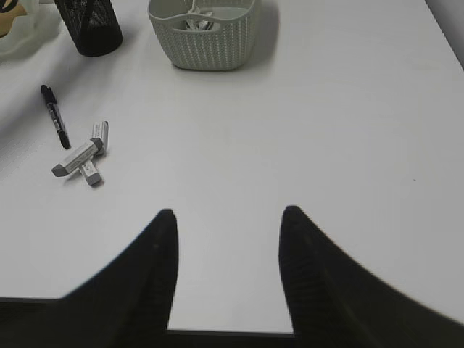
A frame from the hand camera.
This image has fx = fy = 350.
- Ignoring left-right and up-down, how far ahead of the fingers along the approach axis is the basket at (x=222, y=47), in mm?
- Roughly 409mm.
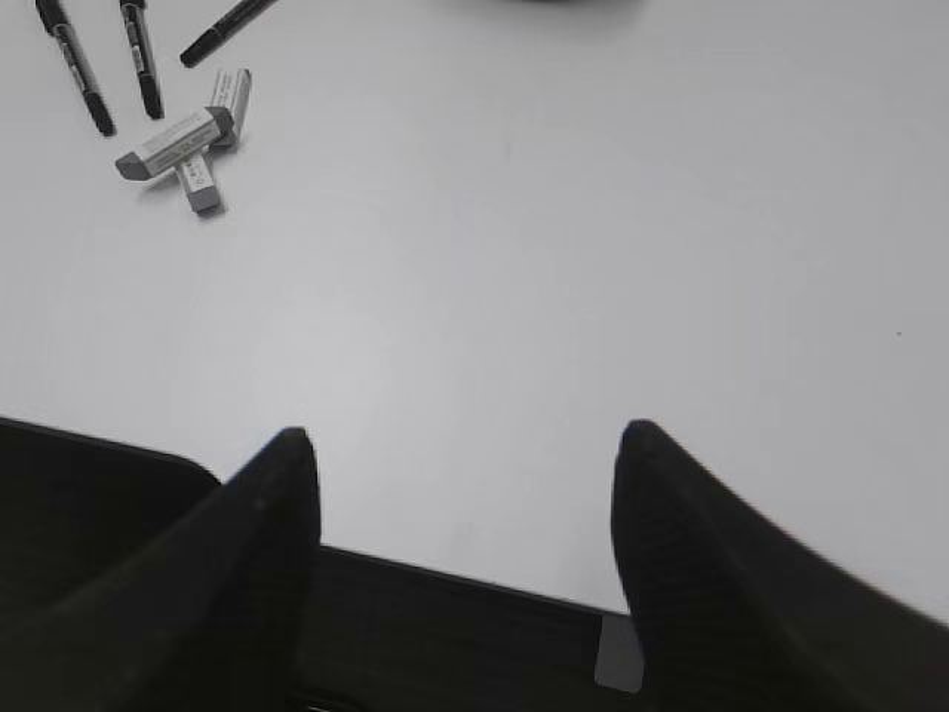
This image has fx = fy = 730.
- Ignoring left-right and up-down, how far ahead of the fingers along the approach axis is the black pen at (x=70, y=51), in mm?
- Roughly 378mm.
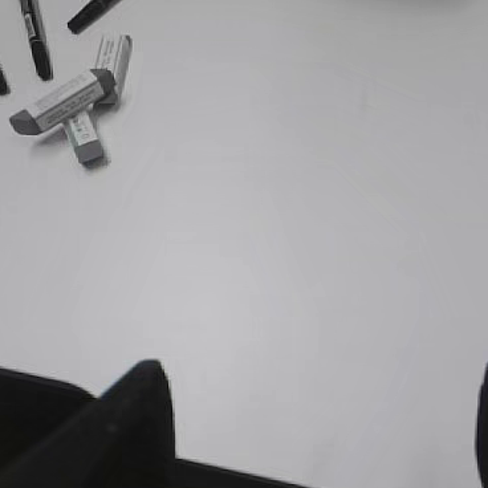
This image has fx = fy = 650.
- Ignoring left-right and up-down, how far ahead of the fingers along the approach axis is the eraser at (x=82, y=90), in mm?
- Roughly 307mm.
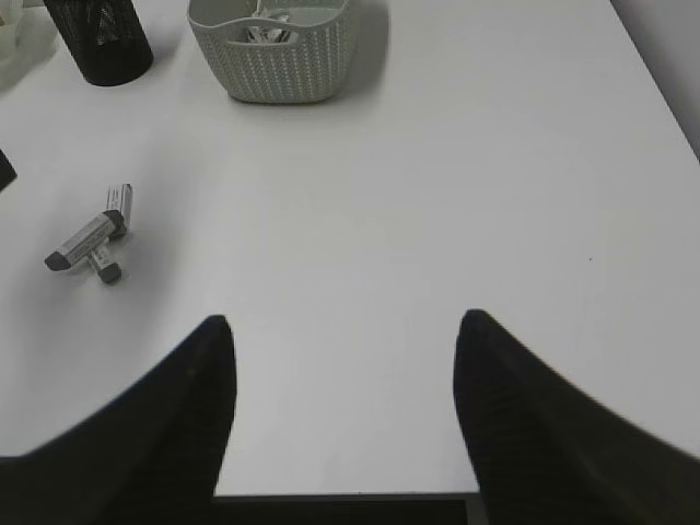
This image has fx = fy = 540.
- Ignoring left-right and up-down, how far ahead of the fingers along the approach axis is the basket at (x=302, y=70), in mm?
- Roughly 412mm.
